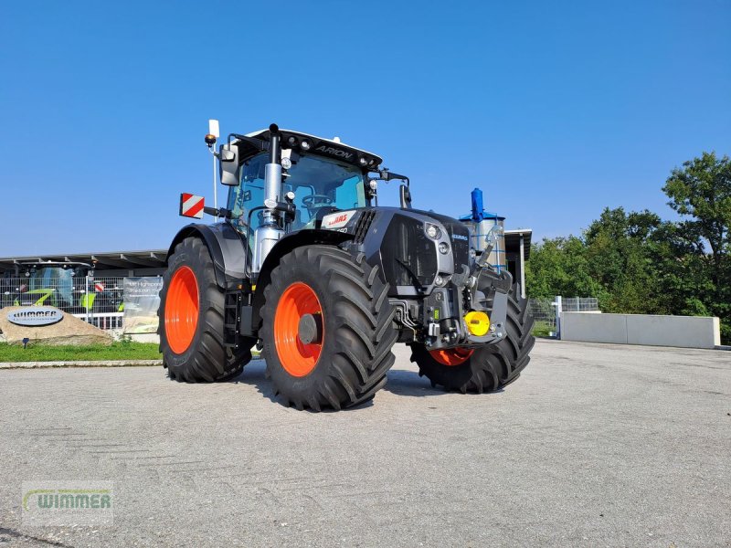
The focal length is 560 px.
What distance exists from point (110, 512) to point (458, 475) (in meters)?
1.76

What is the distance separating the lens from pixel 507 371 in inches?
221

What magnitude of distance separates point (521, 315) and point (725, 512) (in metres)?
3.18

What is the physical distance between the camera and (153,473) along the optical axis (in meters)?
3.11

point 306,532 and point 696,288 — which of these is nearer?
point 306,532

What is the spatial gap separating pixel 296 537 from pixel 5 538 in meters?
1.18

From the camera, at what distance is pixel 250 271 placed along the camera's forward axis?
633 centimetres

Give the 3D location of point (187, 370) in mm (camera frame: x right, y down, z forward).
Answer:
(-2094, 1136, 6570)

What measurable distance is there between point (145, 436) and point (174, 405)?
4.09 ft

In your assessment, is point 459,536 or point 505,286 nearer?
point 459,536

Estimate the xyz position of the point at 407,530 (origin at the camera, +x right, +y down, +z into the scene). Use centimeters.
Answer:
(18, 108, 235)

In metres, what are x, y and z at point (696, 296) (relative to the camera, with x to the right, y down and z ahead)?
(15.61, 1.06, 26.28)

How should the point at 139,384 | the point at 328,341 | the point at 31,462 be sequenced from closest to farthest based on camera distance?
the point at 31,462, the point at 328,341, the point at 139,384

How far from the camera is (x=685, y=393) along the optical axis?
246 inches

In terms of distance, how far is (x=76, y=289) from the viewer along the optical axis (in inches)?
569

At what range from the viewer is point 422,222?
17.5ft

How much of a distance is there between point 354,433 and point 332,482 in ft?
3.54

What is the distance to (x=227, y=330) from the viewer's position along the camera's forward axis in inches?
249

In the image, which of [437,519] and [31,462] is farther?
[31,462]

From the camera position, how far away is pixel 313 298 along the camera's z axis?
5.36 meters

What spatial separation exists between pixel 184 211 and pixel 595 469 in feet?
17.6

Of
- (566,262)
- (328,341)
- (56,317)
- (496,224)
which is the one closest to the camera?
(328,341)

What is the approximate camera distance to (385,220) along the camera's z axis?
5.35 meters
